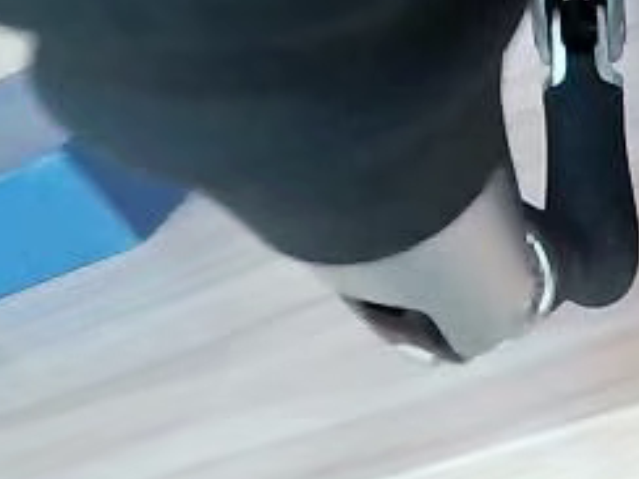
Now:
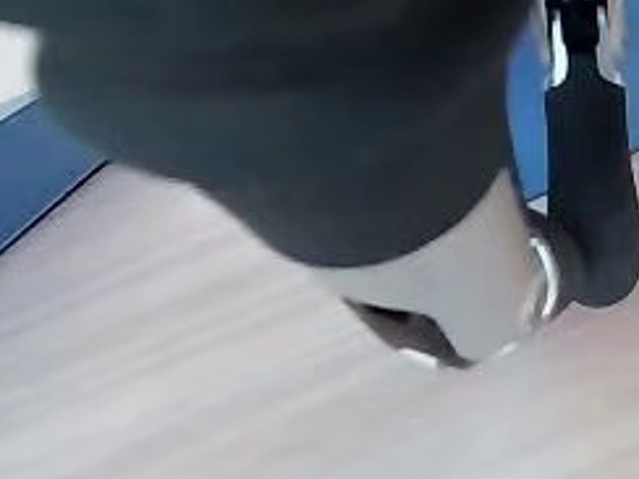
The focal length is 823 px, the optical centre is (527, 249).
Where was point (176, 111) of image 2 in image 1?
on the gripper
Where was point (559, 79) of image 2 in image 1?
on the gripper
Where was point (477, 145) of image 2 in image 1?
on the gripper
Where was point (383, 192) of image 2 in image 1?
on the gripper
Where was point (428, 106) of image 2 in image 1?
on the gripper
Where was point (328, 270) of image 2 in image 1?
on the gripper
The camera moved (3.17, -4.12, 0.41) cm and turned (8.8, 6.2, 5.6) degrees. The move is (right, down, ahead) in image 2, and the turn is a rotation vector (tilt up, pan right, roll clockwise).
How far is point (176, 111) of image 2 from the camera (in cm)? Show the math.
Same point in image 1: it moves with the camera, so can't triangulate
Depth by eye ≈ 6.3 cm
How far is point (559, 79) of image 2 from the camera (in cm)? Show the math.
Same point in image 1: it moves with the camera, so can't triangulate
Depth by eye ≈ 13.8 cm
